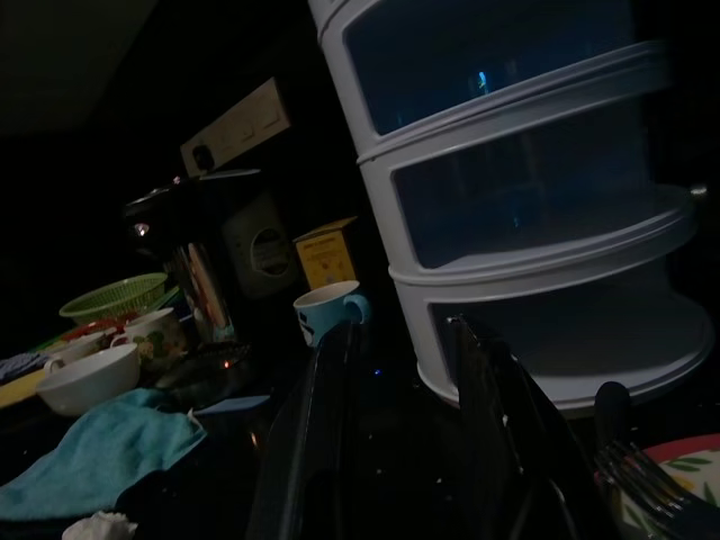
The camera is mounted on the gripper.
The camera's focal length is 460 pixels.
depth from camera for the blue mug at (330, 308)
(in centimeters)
52.3 centimeters
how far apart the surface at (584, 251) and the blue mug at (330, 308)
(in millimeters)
306 millimeters
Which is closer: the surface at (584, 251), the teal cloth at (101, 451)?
The surface at (584, 251)
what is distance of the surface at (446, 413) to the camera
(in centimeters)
37.0 centimeters
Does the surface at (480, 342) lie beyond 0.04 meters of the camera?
Yes
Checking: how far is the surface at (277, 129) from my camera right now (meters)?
0.718 meters
